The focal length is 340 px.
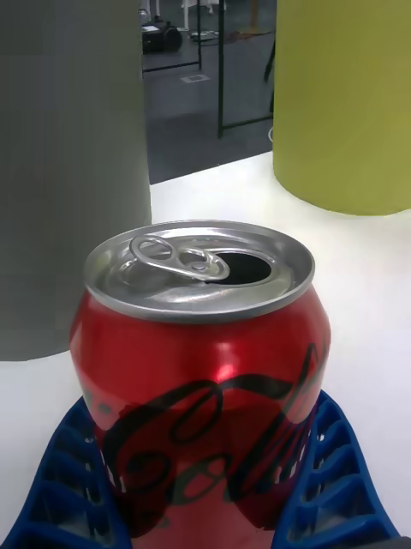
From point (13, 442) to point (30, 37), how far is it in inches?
7.02

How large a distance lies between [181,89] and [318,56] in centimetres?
267.0

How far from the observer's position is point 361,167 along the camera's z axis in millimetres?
276

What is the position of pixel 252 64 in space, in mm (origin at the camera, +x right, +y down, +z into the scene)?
(412, -1818, 2871)

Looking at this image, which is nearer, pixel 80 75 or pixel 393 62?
pixel 80 75

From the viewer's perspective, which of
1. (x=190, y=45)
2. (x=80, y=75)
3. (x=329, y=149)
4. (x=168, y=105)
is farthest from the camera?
(x=190, y=45)

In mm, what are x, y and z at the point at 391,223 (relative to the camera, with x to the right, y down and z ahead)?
(167, -47, 297)

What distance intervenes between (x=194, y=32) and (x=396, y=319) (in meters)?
3.98

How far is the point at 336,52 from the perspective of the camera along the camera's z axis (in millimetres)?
225

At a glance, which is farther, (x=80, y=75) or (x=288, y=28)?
(x=288, y=28)

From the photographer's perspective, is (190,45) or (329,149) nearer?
(329,149)

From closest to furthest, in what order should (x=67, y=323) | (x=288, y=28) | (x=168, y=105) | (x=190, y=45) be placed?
(x=67, y=323), (x=288, y=28), (x=168, y=105), (x=190, y=45)

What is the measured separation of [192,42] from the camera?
331.1 centimetres

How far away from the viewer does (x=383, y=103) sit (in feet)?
0.77

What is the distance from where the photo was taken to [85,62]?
0.12 m

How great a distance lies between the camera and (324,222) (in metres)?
0.30

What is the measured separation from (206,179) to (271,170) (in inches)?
2.82

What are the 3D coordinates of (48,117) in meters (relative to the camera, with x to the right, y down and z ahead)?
(-0.059, -0.060, 0.125)

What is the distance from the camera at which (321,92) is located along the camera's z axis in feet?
0.82

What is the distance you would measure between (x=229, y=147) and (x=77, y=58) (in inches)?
74.21

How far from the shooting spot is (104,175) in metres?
0.16

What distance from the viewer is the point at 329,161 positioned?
28.3 centimetres

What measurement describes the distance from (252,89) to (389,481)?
2728 millimetres
